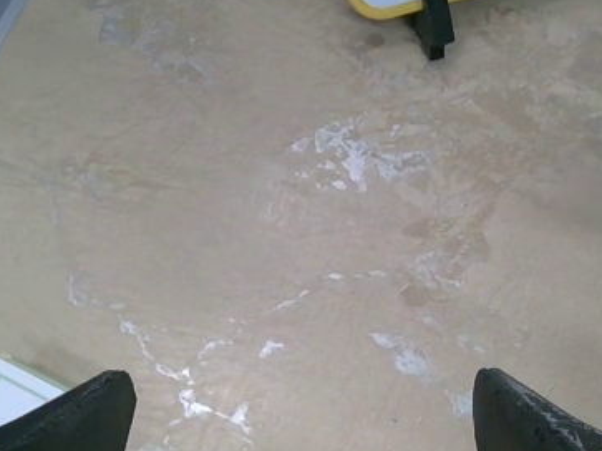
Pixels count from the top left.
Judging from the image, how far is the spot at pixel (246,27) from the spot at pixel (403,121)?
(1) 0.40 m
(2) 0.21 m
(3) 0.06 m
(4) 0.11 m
(4)

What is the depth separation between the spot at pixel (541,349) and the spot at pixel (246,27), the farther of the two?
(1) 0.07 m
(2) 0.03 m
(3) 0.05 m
(1)

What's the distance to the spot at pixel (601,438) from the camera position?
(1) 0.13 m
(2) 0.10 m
(2)

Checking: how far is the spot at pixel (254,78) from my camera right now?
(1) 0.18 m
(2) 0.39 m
(2)

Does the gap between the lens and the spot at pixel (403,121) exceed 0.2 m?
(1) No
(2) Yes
(2)

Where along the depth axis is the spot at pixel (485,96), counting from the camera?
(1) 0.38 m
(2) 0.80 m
(1)

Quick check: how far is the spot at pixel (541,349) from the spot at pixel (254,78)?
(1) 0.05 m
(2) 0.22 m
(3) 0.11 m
(2)

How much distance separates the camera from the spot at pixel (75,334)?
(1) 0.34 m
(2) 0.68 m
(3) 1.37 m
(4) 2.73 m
(1)

